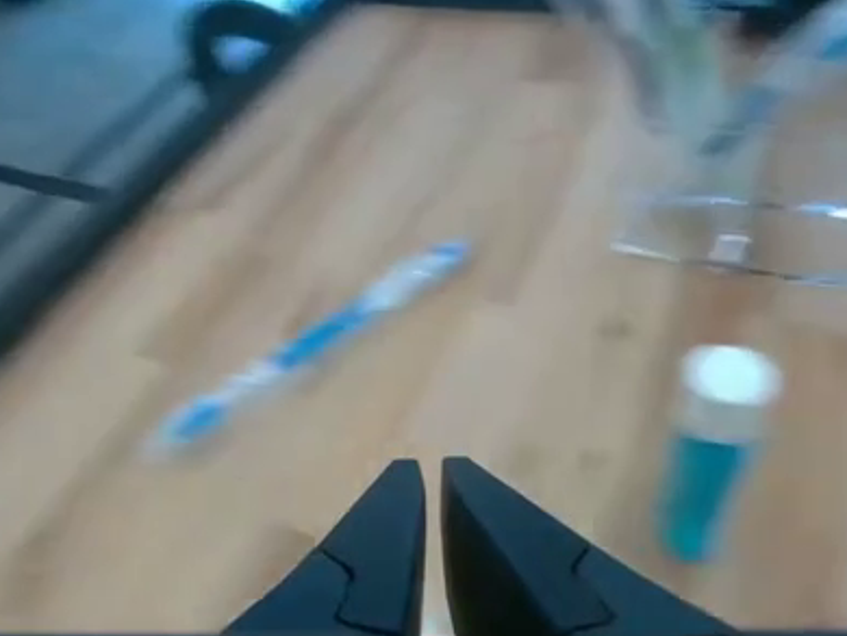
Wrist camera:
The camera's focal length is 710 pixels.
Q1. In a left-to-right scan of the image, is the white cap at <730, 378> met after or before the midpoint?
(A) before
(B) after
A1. (B)

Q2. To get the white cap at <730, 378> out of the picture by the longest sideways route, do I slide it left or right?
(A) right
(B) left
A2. (B)

